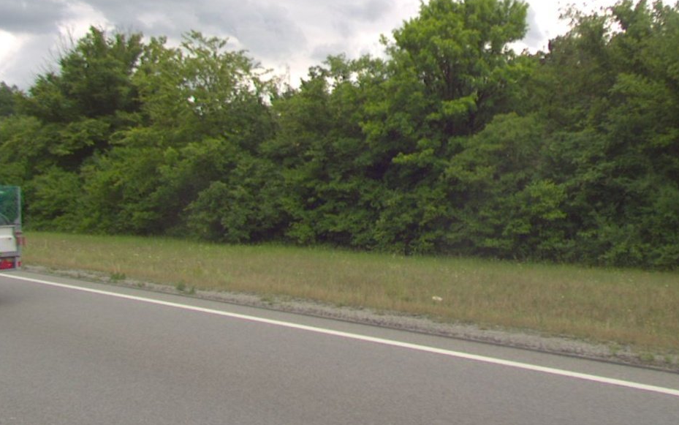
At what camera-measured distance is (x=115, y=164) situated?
40.5 metres

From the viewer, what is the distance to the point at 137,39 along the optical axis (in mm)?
44267

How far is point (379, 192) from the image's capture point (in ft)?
81.9

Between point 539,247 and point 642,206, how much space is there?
297 centimetres

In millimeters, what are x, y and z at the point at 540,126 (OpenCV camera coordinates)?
(6073, -2517, 21494)

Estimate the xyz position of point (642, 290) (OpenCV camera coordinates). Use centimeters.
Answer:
(593, 149, 1390)

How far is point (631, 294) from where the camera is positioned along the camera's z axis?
1380 centimetres

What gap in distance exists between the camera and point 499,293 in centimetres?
1384

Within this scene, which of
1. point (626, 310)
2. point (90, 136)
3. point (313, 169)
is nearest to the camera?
point (626, 310)

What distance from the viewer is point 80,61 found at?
39.9 m

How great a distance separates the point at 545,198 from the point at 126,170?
2002 cm

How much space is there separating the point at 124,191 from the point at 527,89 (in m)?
19.9

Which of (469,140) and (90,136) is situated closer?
(469,140)

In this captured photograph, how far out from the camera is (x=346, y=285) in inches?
599

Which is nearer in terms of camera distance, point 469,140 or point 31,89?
point 469,140

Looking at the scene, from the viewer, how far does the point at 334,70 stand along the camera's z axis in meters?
27.8

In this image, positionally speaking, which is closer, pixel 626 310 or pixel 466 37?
pixel 626 310

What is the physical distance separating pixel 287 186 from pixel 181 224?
7.22 meters

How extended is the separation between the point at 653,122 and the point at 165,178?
64.4 ft

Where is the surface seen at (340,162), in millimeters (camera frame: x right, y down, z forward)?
(67, -1881, 28411)

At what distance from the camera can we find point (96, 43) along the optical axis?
41.7 metres

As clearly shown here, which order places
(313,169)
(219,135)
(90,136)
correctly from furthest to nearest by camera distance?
(90,136)
(219,135)
(313,169)

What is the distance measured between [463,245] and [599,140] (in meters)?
5.43
